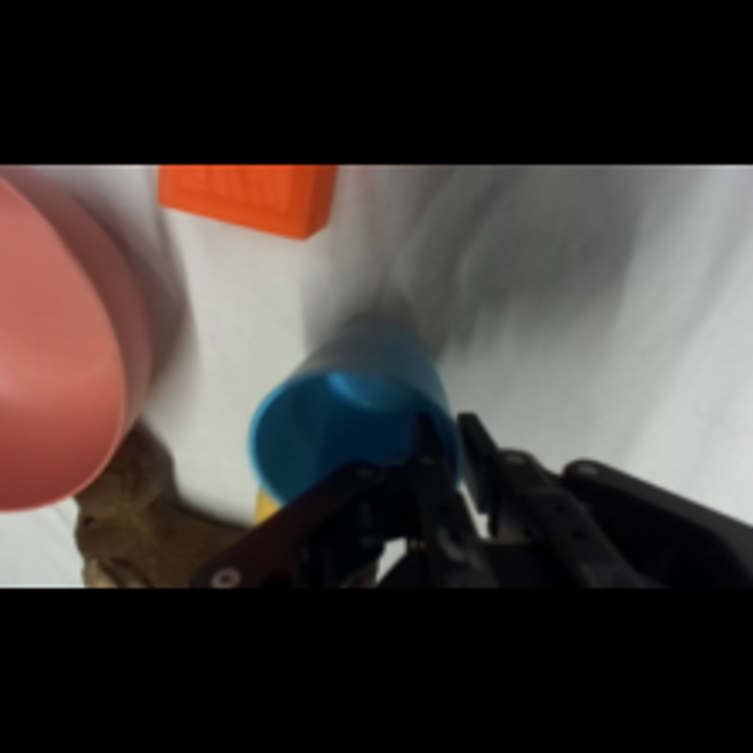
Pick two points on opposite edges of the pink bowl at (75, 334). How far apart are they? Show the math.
Actual span ≈ 12.7 cm
Opposite edges: (75, 203), (75, 492)
Span in the image = 492 − 203 = 289 px
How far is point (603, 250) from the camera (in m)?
0.19
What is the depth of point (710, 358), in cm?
20.7
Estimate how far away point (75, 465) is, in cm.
20.4
